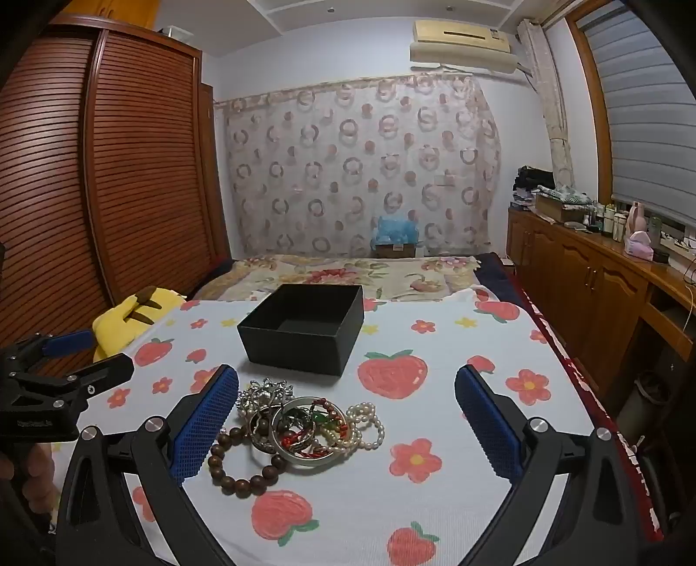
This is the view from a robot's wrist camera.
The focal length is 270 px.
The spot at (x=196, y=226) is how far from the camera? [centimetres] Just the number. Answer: 121.3
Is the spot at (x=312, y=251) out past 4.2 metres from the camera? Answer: no
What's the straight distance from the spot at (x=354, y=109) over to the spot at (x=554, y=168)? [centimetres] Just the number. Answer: 162.7
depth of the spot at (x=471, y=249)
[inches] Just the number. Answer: 80.4
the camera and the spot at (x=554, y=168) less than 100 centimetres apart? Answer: no
